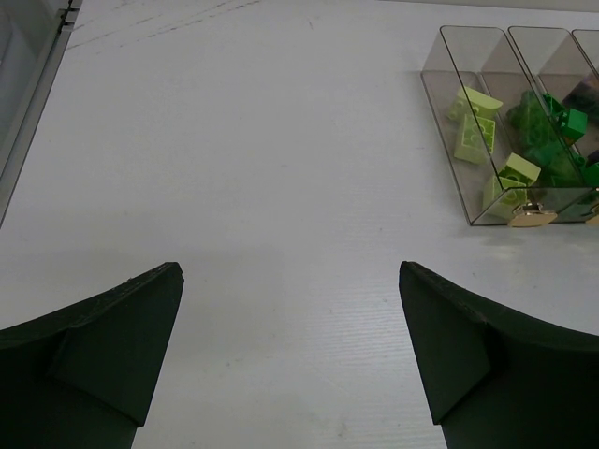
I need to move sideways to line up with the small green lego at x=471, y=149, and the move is 6.7 inches to the right.
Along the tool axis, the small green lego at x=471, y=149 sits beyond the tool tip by 7.9 inches.
